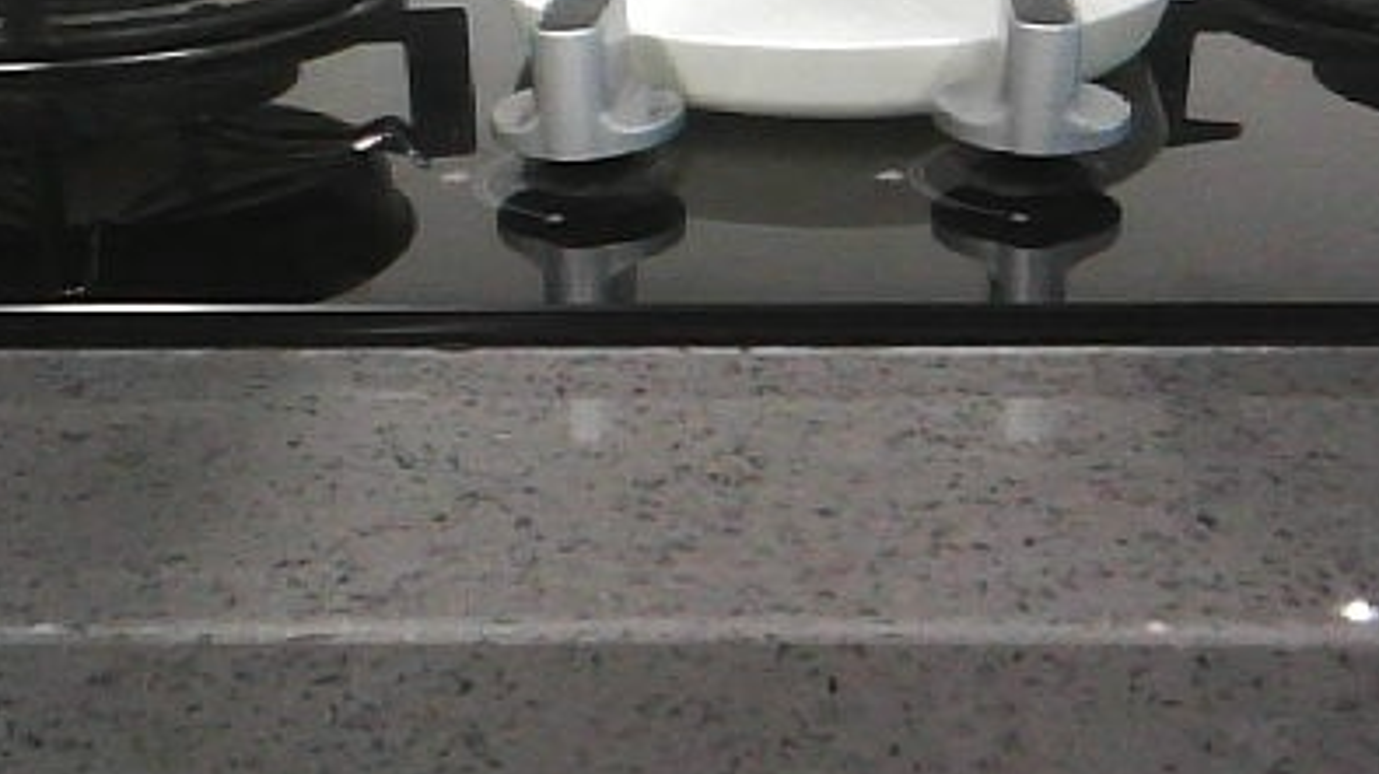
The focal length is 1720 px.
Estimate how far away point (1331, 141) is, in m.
0.83
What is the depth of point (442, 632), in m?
0.23
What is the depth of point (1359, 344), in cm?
30.9
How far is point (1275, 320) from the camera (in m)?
0.31
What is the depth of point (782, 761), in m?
0.24
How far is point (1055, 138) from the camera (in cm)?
34.6
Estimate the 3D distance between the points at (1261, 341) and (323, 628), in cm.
17.0
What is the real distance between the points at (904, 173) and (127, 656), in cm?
21.9
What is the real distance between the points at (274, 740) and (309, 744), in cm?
0.5
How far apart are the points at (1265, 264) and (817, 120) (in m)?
0.51
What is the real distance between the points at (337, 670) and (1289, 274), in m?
0.70
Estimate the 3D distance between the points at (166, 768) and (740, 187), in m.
0.20
